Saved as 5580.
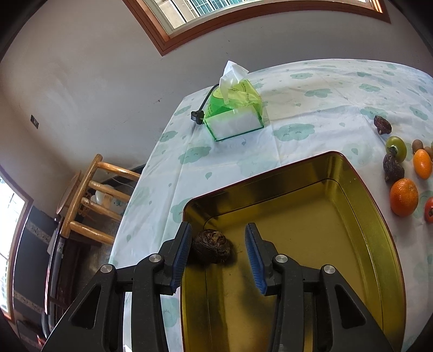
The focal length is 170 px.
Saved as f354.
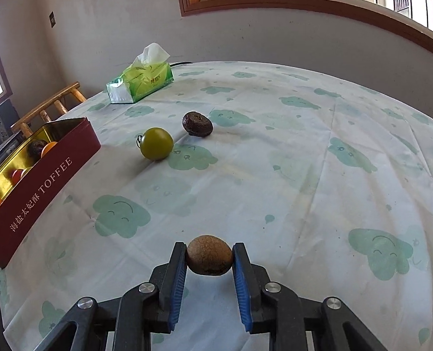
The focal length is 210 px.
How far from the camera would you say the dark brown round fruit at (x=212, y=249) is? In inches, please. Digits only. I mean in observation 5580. 5.9
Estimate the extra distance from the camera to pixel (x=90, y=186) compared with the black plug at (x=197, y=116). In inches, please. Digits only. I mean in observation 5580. 7.4
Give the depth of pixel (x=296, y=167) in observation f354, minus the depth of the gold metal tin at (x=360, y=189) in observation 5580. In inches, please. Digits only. 3.3
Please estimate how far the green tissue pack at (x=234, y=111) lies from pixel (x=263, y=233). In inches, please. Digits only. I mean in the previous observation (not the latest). 7.7
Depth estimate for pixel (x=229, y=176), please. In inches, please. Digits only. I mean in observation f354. 7.5
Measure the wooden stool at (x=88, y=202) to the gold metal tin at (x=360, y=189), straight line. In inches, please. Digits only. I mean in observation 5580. 29.2
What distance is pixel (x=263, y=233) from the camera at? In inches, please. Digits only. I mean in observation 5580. 6.7
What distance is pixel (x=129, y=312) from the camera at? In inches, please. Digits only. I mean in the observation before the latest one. 6.4
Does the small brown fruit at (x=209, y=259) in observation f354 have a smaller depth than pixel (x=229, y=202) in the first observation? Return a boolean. True
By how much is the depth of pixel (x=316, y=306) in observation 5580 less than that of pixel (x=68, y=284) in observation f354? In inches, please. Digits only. 2.6
